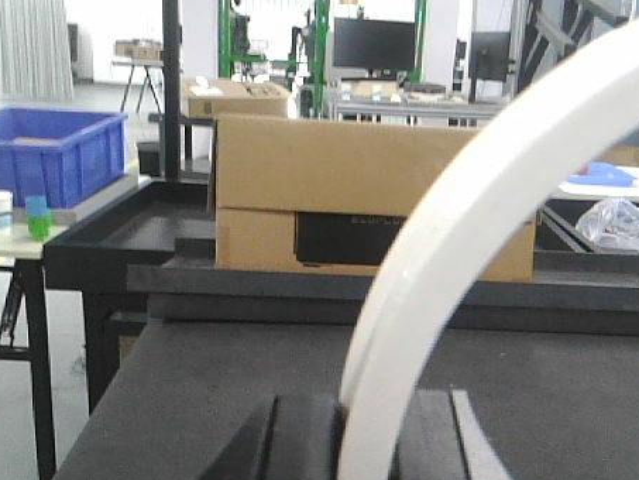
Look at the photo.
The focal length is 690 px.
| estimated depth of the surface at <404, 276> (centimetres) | 8 |
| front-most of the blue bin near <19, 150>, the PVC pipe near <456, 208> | PVC pipe |
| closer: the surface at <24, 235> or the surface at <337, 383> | surface at <337, 383> |
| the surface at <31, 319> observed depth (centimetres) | 145 |
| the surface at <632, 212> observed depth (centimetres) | 181 |
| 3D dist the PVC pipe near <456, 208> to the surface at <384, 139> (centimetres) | 91 |
